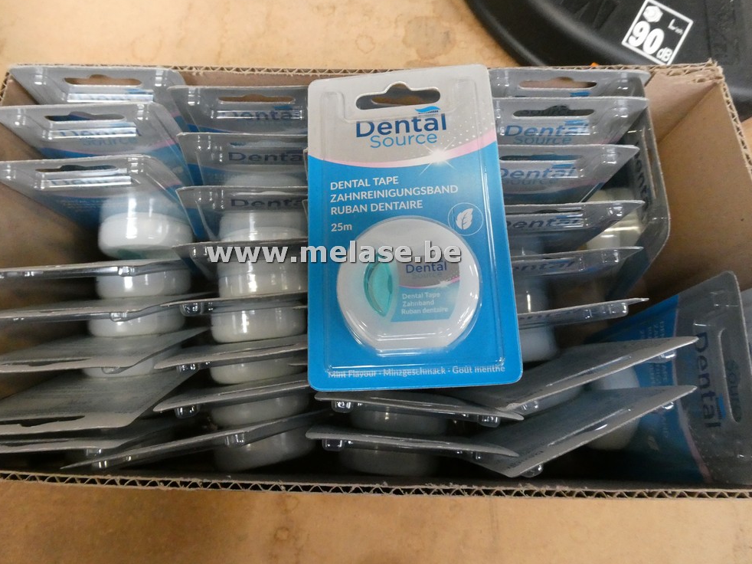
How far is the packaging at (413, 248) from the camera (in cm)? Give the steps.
Edges: (399, 71), (415, 389)
Actual span ≈ 10.9 cm
Span in pixels = sqrt((415 - 399)^2 + (389 - 71)^2) = 318 px
Focal length ≈ 580 px
Depth = focal length * actual span / span in pixels = 580 * 10.9 / 318 = 19.9 cm
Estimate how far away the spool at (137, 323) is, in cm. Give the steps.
Edges: (89, 331), (184, 319)
Actual span ≈ 4.7 cm
Span in pixels = sqrt((184 - 89)^2 + (331 - 319)^2) = 96 px
Depth = focal length * actual span / span in pixels = 580 * 4.7 / 96 = 28.4 cm
